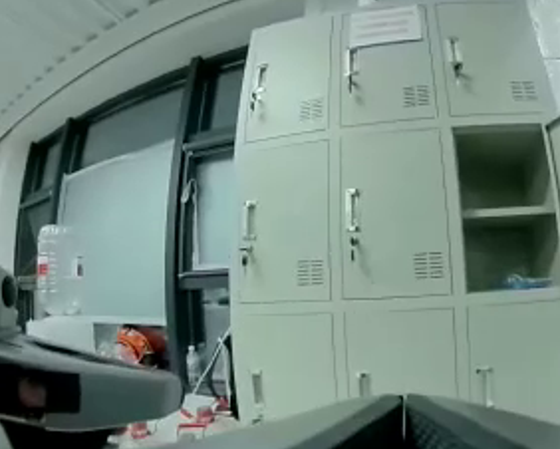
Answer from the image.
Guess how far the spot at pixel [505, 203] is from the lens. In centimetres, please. From the viewpoint of this photo, the spot at pixel [505, 203] is 86.7 cm away.
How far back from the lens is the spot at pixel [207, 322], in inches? The spot at pixel [207, 322] lies at roughly 77.0 in from the camera.
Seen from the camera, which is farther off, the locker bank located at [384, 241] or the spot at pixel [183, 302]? Of the pair the locker bank located at [384, 241] and the spot at pixel [183, 302], the one farther out is the spot at pixel [183, 302].
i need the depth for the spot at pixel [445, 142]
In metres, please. Along the camera's viewing axis, the spot at pixel [445, 142] is 0.640 m out.
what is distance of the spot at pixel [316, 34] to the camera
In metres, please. From where the picture was taken, the spot at pixel [316, 34] is about 0.880 m away.
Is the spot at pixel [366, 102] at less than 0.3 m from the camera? No
